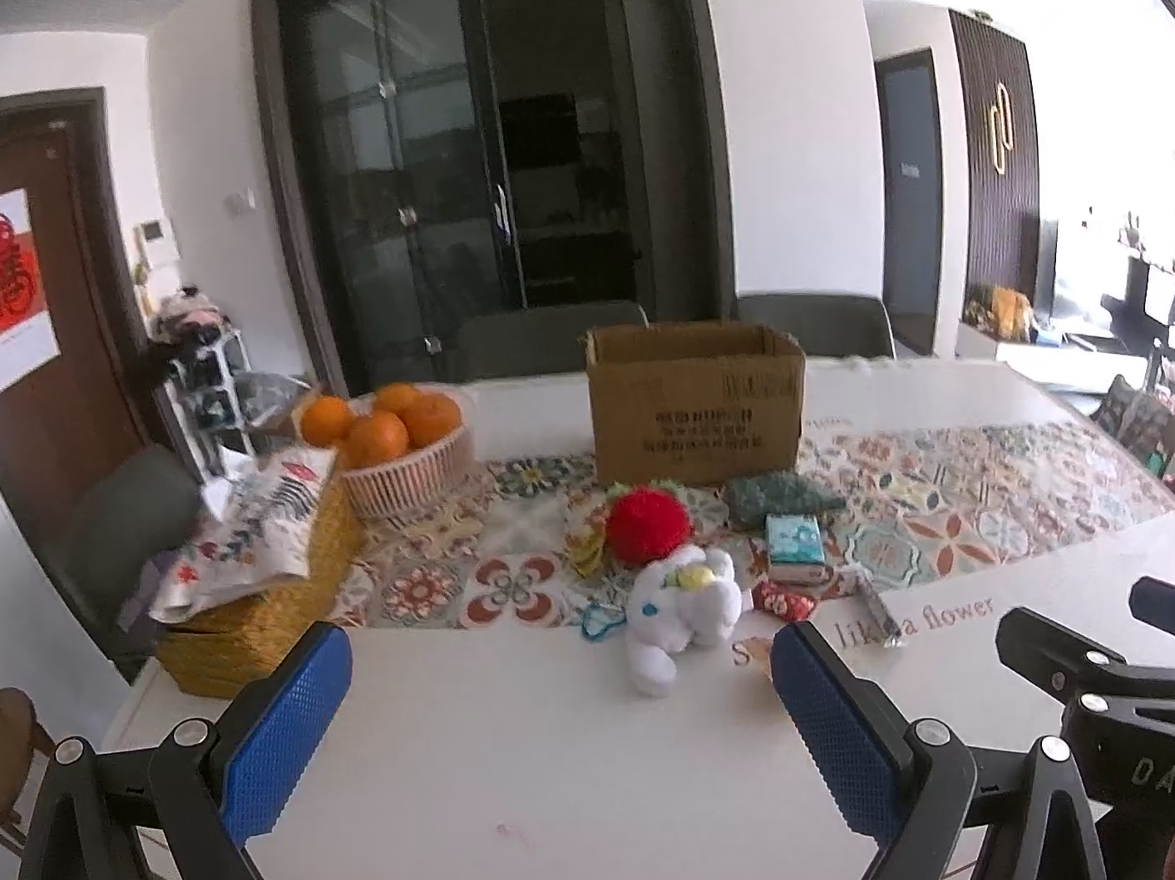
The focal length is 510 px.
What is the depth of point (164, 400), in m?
1.551
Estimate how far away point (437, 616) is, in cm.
45.2
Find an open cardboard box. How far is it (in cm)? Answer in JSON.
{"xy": [695, 406], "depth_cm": 51.6}
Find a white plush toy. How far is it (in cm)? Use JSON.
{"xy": [679, 613], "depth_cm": 36.5}
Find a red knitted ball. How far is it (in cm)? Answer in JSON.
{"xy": [648, 526], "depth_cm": 44.4}
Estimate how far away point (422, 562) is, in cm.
52.3
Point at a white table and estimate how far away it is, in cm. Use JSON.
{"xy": [526, 787], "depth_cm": 30.3}
